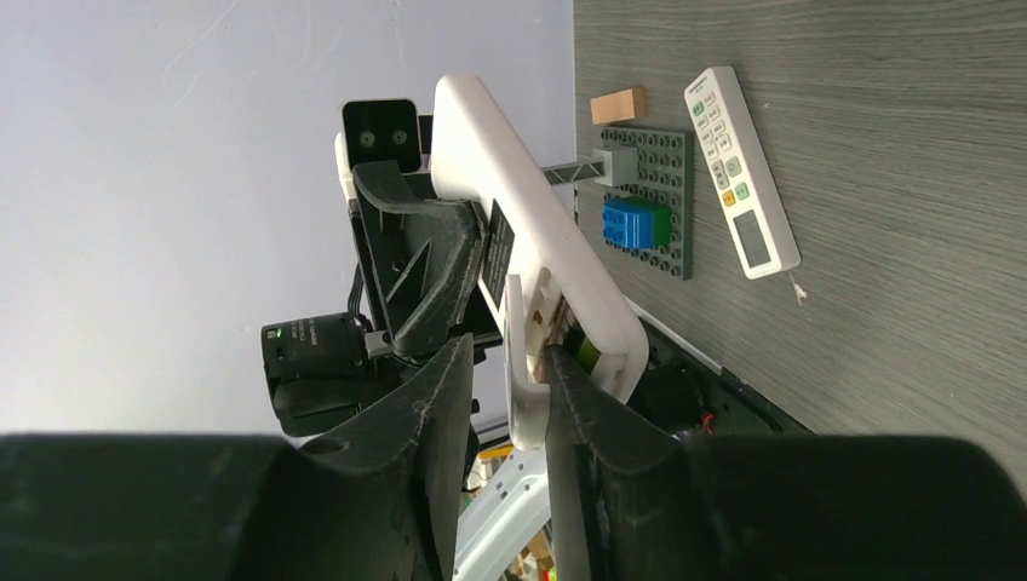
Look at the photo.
Operator: The white remote, length end to end, in inches? A rough figure will do.
Robot: 6in
Operator: If I'm looking through this camera, how far away is the white remote, in inches? A rough figure will do.
Robot: 14in
